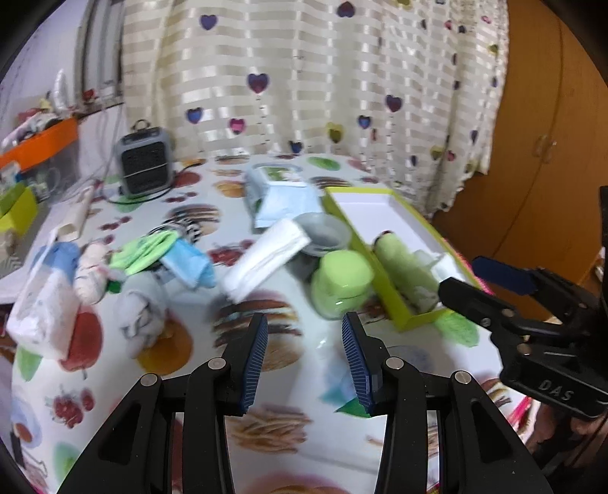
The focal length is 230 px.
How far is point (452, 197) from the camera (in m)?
0.87
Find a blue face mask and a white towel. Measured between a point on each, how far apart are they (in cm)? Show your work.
Blue face mask: at (193, 266), depth ~ 21.1 cm
White towel: at (284, 239), depth ~ 22.7 cm
Difference in the image plane ~ 9.3 cm
Depth difference = 22.7 - 21.1 = 1.6 cm
Straight-line distance = sqrt(difference in the image plane**2 + depth difference**2) = sqrt(9.3**2 + 1.6**2) = 9.4 cm
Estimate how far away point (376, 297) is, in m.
0.28
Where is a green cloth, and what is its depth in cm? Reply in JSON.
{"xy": [138, 254], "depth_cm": 21.0}
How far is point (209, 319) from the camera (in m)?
0.23
